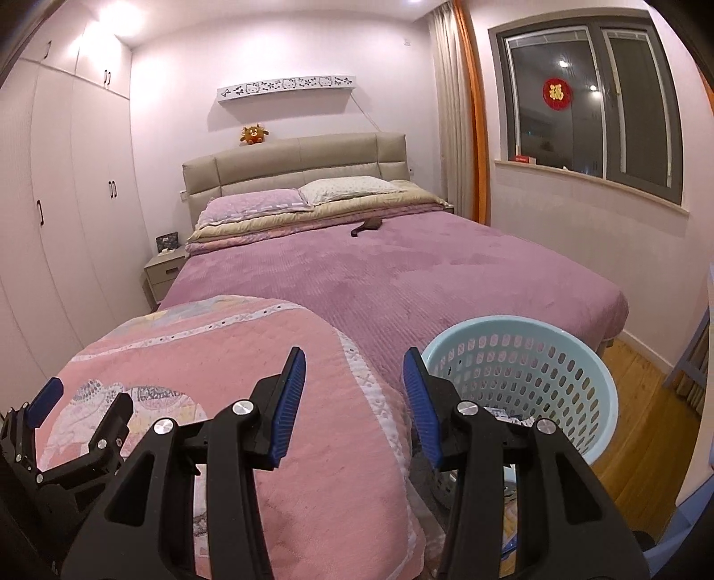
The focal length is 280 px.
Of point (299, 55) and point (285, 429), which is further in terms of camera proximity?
point (299, 55)

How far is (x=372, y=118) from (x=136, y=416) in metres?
2.608

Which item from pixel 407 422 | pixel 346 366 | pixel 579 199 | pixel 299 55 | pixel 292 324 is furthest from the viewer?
pixel 299 55

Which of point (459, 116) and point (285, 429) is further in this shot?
point (459, 116)

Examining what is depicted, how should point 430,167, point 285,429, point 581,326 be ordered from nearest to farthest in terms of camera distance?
point 285,429, point 581,326, point 430,167

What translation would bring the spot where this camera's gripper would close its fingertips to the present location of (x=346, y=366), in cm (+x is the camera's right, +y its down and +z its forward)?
(-1.2, 4.8, 16.2)

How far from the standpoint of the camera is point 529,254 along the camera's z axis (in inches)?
40.59

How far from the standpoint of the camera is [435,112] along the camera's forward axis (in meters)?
2.281

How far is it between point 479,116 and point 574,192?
1033mm

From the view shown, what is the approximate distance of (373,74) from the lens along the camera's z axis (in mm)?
1956

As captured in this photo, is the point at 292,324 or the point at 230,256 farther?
the point at 230,256

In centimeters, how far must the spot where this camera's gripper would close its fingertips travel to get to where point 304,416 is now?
14.4

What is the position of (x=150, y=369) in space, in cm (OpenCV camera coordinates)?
(-28.5, 11.0, 28.8)

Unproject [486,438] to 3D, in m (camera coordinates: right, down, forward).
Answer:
(0.035, 0.041, 0.061)

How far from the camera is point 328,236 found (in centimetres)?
144.8

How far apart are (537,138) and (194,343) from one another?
7.653 feet

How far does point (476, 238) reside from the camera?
1.241 metres

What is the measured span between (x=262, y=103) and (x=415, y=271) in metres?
1.968

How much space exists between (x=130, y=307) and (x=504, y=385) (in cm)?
213.3

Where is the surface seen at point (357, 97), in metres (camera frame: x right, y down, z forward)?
(0.006, -1.722, 2.023)

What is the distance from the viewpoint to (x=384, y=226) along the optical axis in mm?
1564

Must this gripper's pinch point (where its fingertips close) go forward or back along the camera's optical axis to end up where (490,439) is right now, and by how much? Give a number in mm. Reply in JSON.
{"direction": "back", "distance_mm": 69}

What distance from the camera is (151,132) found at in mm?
1539

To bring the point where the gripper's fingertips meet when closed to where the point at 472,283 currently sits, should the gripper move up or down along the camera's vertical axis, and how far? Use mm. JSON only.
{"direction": "up", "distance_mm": 56}

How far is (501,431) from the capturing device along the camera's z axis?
6.5 cm

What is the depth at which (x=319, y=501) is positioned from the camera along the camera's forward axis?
0.532 ft

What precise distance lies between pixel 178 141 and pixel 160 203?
0.553 m
